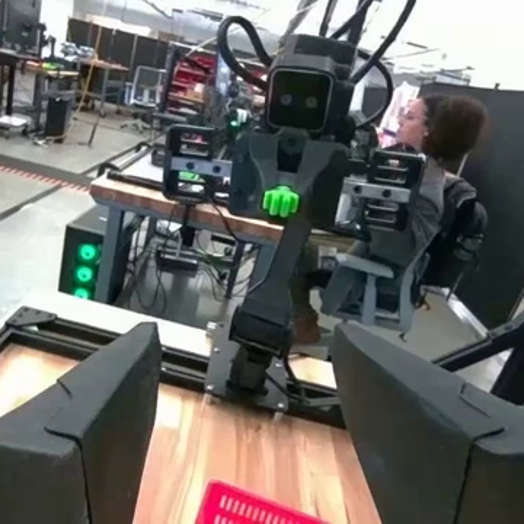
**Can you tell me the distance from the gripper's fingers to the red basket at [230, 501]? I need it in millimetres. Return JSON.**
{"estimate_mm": 440}

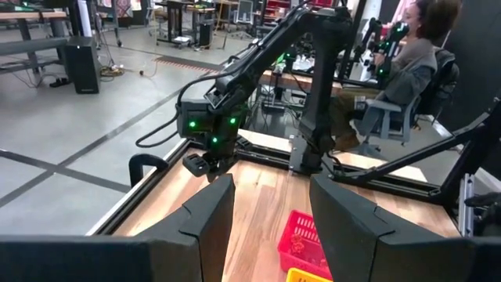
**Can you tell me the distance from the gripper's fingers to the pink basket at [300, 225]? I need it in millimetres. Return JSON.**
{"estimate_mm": 446}

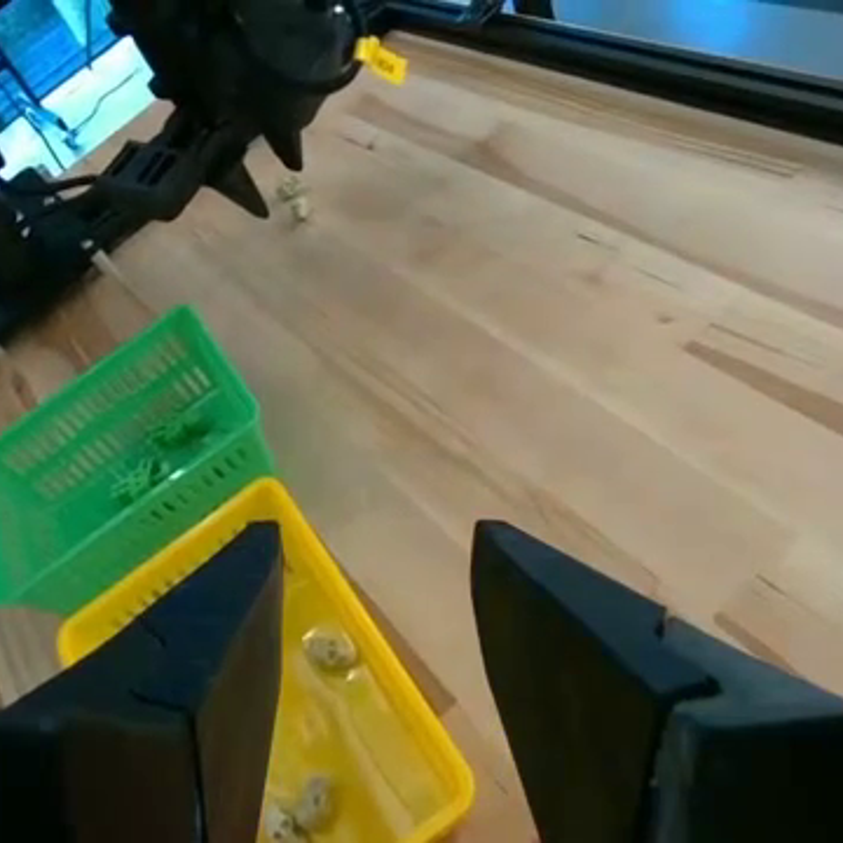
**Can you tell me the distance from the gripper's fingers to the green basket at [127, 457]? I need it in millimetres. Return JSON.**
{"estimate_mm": 351}

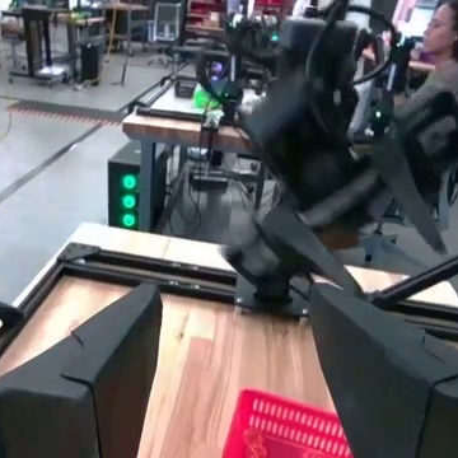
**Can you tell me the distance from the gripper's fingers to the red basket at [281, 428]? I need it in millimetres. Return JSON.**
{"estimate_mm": 433}

